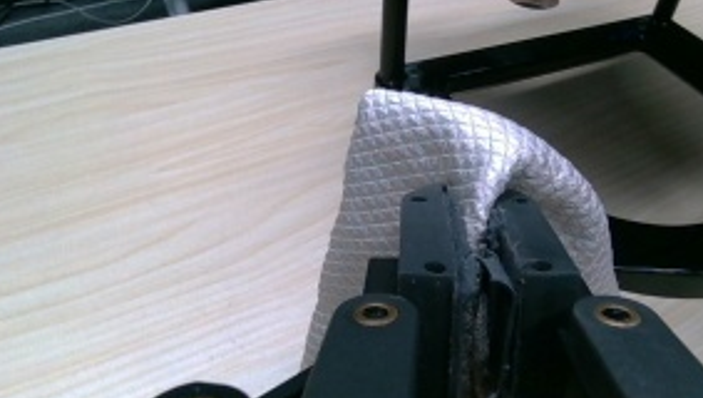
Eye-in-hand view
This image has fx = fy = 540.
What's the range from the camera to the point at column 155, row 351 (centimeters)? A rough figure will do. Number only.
24
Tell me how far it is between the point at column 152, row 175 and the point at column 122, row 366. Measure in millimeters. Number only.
118
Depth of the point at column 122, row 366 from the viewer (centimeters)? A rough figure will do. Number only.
24
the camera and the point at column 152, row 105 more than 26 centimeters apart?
Yes.
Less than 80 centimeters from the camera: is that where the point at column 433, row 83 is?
Yes.
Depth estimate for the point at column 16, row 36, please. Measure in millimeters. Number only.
1630
